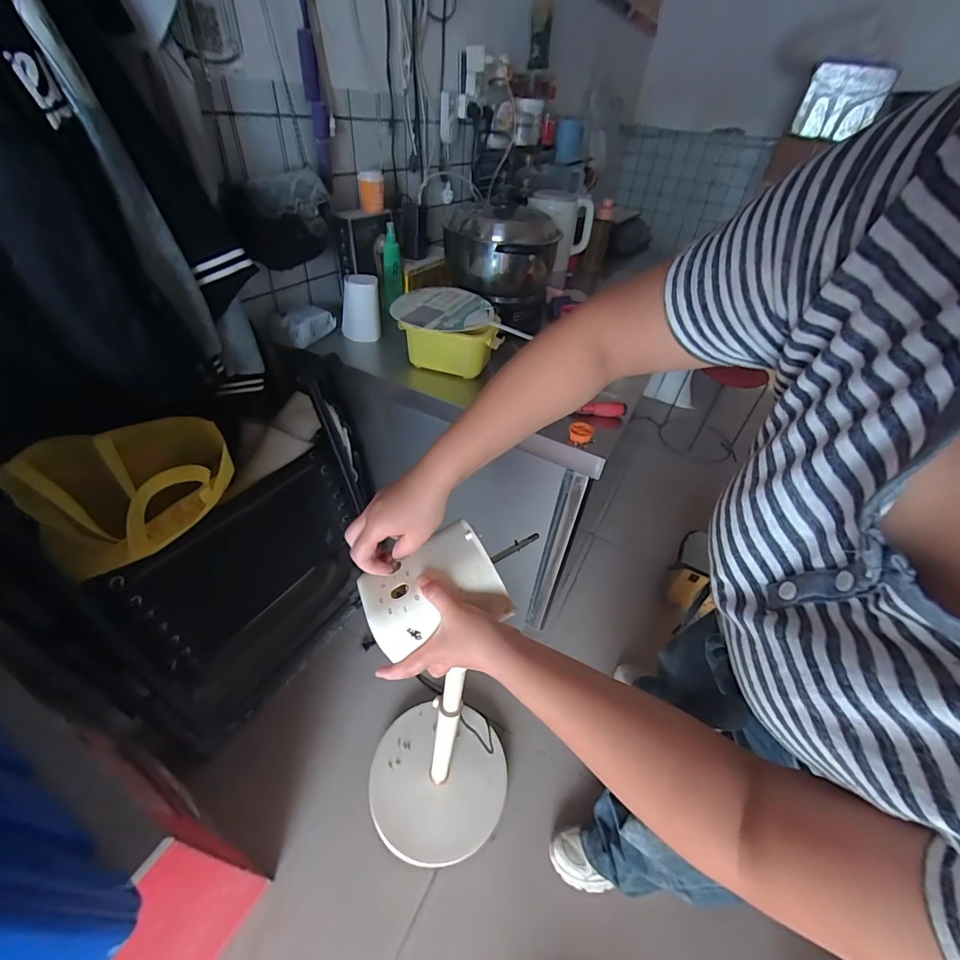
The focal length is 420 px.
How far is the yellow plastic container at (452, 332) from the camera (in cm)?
91.6
